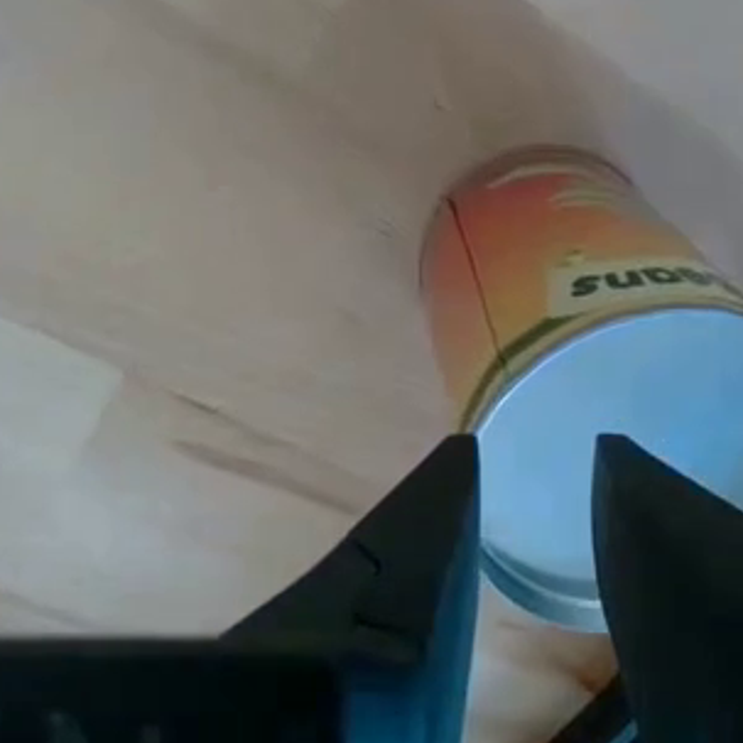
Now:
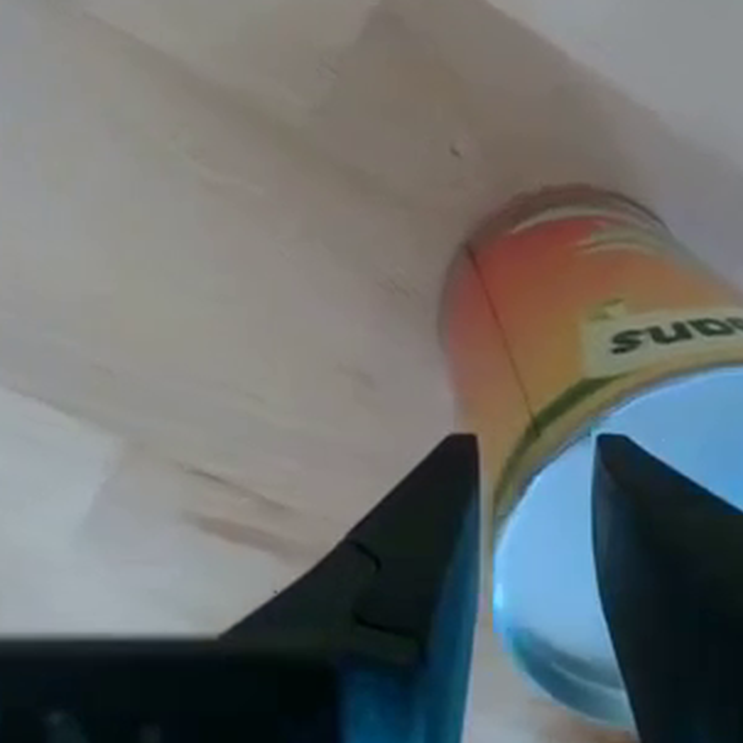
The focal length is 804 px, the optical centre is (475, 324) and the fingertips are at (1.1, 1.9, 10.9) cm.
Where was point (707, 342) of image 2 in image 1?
[656, 288]
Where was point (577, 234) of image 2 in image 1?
[550, 189]
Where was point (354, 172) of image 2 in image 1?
[344, 123]
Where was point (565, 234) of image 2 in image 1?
[538, 189]
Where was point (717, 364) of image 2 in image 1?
[663, 307]
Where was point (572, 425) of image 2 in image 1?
[533, 357]
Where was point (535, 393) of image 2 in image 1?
[502, 329]
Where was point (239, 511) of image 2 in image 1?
[229, 441]
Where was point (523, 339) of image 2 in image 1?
[494, 282]
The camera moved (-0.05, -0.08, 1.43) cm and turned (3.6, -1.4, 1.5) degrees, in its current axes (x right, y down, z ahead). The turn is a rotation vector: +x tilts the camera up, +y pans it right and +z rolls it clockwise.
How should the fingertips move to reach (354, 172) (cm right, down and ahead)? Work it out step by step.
In image 1: (344, 123)
Lens distortion: small
With the camera's turn undone = (344, 123) rotated by (-3.6, 1.4, -1.5) degrees = (361, 180)
Parallax in y = 180 − 172 = 8 px, too small to triangulate
Estimated depth ≈ 18.9 cm
Right of the camera = (x − centre x) × depth ÷ focal length = (354 − 475) × 18.9 ÷ 804 = -2.8 cm
Down from the camera = (y − centre y) × depth ÷ focal length = (172 − 324) × 18.9 ÷ 804 = -3.6 cm
Offset = (right, down, depth) − fingertips = (-2.8, -3.6, 18.9) − (1.1, 1.9, 10.9) = (-3.9, -5.5, 8.0) cm
Between the fingers? no
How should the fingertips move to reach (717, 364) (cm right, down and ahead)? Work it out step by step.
In image 1: (663, 307)
Lens distortion: small
With the camera's turn undone = (663, 307) rotated by (-3.6, 1.4, -1.5) degrees = (684, 352)
Parallax in x = 684 − 717 = -33 px
Pixels from centre = 684 − 475 = 209 px
Depth = (focal length × move right − pixels from centre × move ahead) ÷ parallax = (804 × (-0.05) − 209 × 1.43) ÷ (-33) = (-40.2 − 298.87) ÷ (-33) = -339.07 ÷ (-33) = 10.3 cm
Right of the camera = (x − centre x) × depth ÷ focal length = (717 − 475) × 10.3 ÷ 804 = 3.1 cm
Down from the camera = (y − centre y) × depth ÷ focal length = (364 − 324) × 10.3 ÷ 804 = 0.5 cm
Offset = (right, down, depth) − fingertips = (3.1, 0.5, 10.3) − (1.1, 1.9, 10.9) = (2.0, -1.4, -0.6) cm
Between the fingers? maybe
